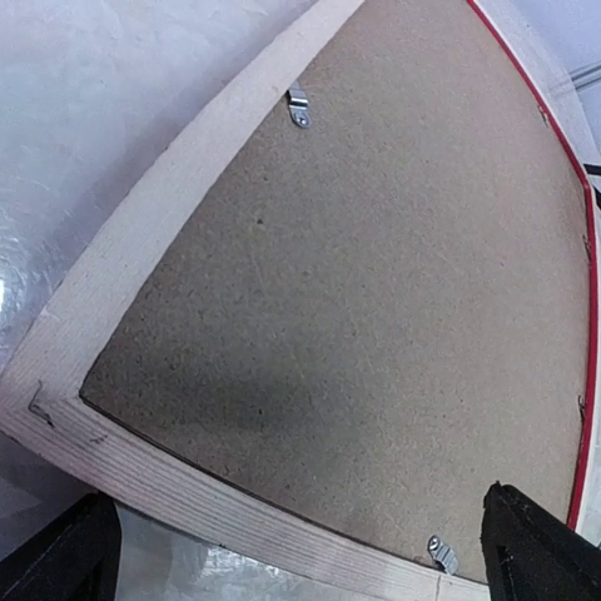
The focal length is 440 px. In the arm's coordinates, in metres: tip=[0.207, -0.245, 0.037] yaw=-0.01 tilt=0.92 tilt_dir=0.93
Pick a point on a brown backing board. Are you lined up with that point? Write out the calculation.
Brown backing board: pixel (354, 338)
Spot straight below the gripper: (246, 504)
Error right in the image ≈ 0.045 m
Error up in the image ≈ 0.049 m
Image right, in the arm's axes = (cos(yaw), sin(yaw)) = (cos(-0.01), sin(-0.01)) = (1.000, -0.010)
Image up, in the arm's axes = (-sin(yaw), cos(yaw)) = (0.010, 1.000)
Move = error right * image right + error up * image up = 0.045 * (1.000, -0.010) + 0.049 * (0.010, 1.000) = (0.045, 0.049) m
Goal = tip + move = (0.207, -0.245) + (0.045, 0.049) = (0.252, -0.196) m
Distance to move = sqrt(0.045^2 + 0.049^2) = 0.067 m
Lined up (within 0.02 m)? 0.067 >= 0.02, so no
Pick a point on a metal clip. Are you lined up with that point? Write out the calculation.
Metal clip: pixel (298, 100)
Spot straight below the gripper: (246, 504)
Error right in the image ≈ 0.021 m
Error up in the image ≈ 0.138 m
Image right, in the arm's axes = (cos(yaw), sin(yaw)) = (cos(-0.01), sin(-0.01)) = (1.000, -0.010)
Image up, in the arm's axes = (-sin(yaw), cos(yaw)) = (0.010, 1.000)
Move = error right * image right + error up * image up = 0.021 * (1.000, -0.010) + 0.138 * (0.010, 1.000) = (0.022, 0.138) m
Goal = tip + move = (0.207, -0.245) + (0.022, 0.138) = (0.229, -0.107) m
Distance to move = sqrt(0.022^2 + 0.138^2) = 0.140 m
Lined up (within 0.02 m)? 0.140 >= 0.02, so no
